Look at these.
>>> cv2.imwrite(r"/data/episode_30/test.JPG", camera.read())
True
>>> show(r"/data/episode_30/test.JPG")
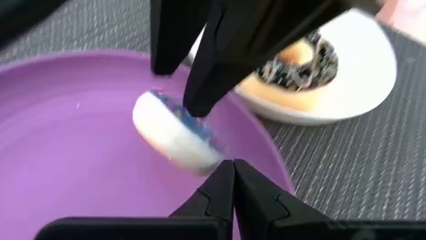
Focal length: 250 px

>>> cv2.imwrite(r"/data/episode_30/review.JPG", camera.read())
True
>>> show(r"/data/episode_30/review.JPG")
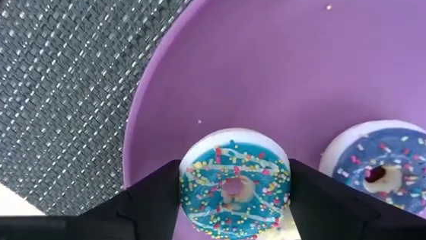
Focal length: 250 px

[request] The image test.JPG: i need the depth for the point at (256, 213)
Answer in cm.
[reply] ~6.7 centimetres.
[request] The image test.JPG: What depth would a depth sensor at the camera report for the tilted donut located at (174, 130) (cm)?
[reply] ~9.5 centimetres.
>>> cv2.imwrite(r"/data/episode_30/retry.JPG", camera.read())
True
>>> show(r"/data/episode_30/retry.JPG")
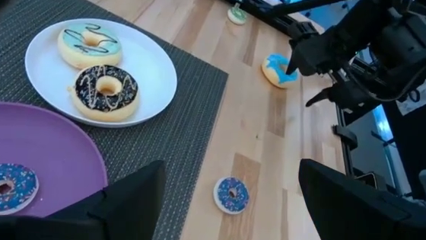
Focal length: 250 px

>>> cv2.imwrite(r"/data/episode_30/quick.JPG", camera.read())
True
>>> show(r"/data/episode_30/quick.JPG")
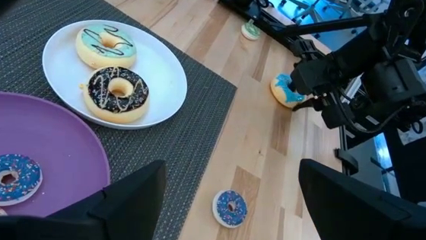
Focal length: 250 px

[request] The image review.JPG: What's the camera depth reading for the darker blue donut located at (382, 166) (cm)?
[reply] ~10.3 centimetres.
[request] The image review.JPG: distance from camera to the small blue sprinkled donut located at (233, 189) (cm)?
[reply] ~10.0 centimetres.
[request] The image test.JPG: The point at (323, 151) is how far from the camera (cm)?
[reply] ~17.8 centimetres.
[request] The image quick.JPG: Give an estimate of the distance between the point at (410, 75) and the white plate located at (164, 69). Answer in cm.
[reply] ~37.1 centimetres.
